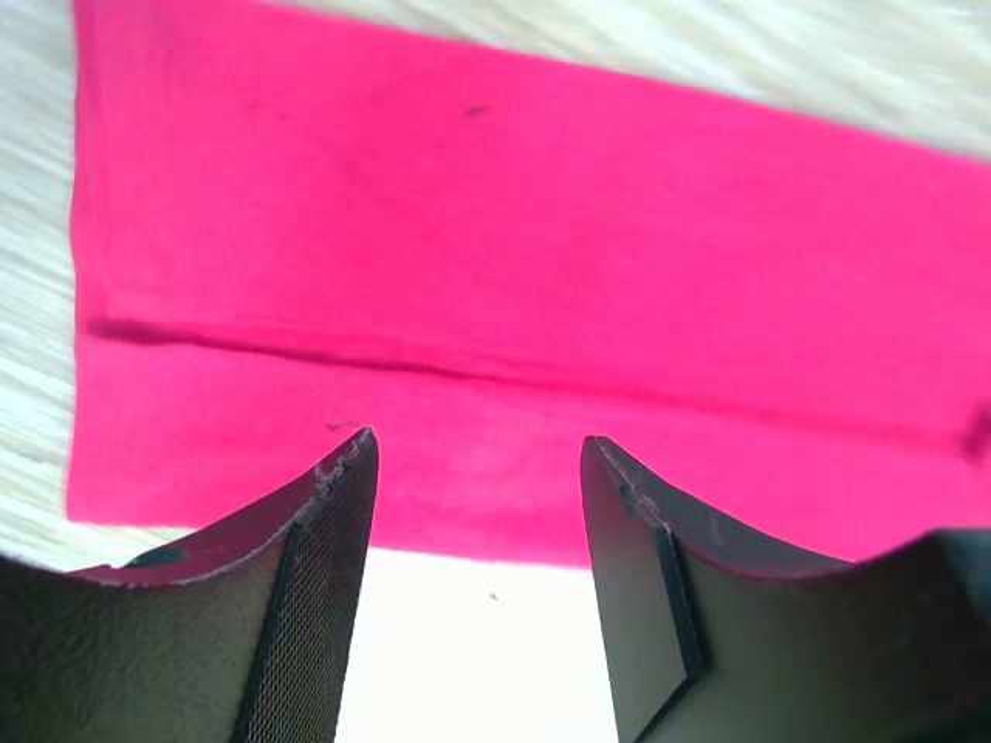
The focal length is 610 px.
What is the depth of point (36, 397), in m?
0.264
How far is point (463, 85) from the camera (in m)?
0.251
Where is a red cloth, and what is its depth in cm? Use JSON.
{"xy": [490, 256], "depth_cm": 26.4}
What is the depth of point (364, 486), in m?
0.137
